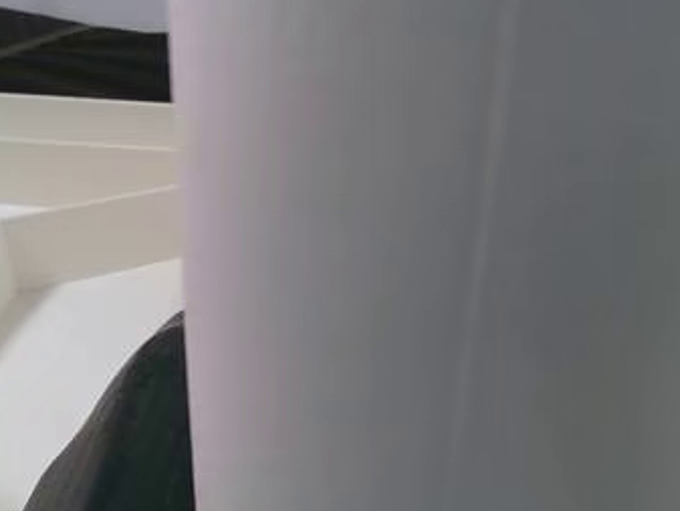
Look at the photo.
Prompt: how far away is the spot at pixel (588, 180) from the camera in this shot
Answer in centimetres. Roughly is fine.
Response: 5

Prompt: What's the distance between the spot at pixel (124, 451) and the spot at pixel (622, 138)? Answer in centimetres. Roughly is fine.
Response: 4

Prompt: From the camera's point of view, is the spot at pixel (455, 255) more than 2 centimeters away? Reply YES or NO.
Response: YES

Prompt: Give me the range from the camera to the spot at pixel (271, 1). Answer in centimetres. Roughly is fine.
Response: 5

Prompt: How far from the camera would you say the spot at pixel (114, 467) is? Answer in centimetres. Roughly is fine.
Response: 6

